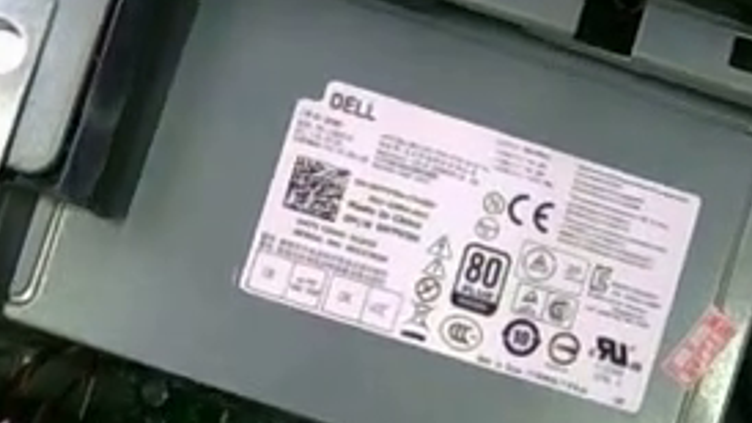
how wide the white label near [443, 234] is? 4.2 centimeters
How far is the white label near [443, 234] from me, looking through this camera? 20.2 centimeters
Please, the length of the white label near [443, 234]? 7.8 centimeters
